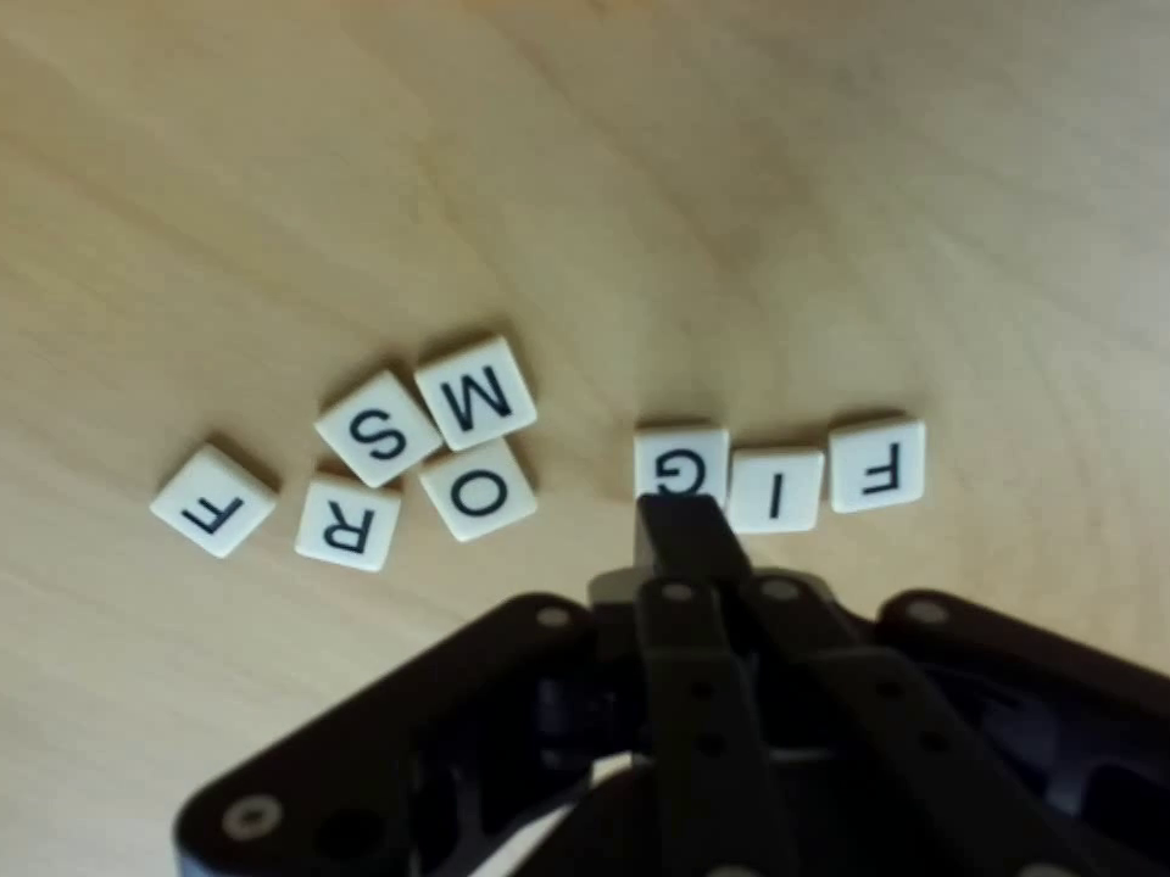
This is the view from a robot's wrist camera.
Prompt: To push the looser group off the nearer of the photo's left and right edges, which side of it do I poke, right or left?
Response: right

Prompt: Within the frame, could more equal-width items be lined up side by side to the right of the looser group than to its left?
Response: yes

